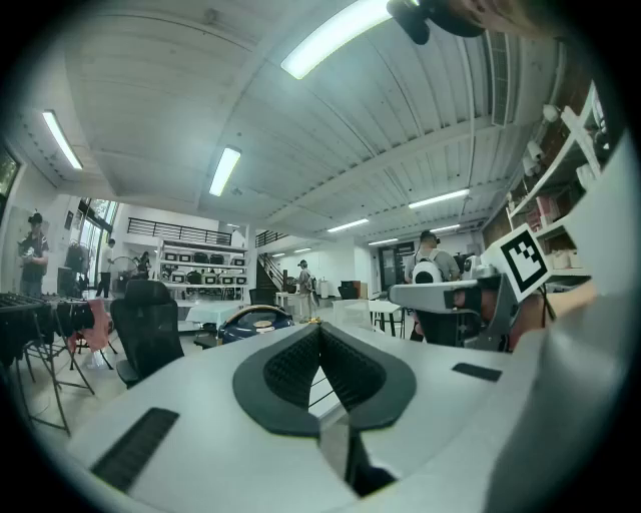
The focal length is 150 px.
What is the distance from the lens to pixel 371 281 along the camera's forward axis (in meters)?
6.19

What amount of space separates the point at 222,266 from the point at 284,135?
278.1cm

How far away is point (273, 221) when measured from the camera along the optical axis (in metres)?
3.98

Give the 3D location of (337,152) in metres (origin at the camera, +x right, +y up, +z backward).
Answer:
(0.263, 1.401, -1.919)

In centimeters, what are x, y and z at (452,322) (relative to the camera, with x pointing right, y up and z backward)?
(15.7, -8.3, -13.3)

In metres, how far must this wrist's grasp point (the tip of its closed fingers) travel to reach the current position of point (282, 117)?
2.00

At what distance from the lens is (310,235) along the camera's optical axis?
17.539ft

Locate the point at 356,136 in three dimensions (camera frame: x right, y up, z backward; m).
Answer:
(0.479, 1.462, -1.630)

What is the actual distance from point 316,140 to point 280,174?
91.4 cm

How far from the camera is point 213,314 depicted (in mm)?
1945

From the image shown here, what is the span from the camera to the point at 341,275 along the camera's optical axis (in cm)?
588.8

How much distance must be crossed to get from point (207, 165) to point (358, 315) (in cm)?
290.7

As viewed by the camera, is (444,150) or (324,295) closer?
(444,150)

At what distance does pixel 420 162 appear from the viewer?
6.482 ft

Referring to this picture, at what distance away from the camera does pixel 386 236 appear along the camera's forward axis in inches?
221.64

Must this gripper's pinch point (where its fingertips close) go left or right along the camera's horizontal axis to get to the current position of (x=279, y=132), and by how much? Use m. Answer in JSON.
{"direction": "left", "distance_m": 0.475}

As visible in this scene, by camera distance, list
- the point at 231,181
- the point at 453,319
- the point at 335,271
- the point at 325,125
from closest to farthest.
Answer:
the point at 453,319 → the point at 325,125 → the point at 231,181 → the point at 335,271

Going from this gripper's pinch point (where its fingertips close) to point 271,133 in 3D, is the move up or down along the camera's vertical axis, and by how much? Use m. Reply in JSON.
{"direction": "up", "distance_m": 1.492}

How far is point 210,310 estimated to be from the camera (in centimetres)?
201.8

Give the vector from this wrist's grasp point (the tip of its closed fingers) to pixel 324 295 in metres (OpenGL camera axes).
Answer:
(0.218, -1.754, -5.976)

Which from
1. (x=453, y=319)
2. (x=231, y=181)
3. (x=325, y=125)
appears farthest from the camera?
(x=231, y=181)

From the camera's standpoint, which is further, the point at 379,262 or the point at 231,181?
the point at 379,262

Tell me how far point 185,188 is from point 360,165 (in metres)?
3.18

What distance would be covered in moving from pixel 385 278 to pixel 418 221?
2852 mm

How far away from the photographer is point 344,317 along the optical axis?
5.829 ft

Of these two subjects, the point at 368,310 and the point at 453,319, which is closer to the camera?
the point at 453,319

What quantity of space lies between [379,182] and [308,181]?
132.4 centimetres
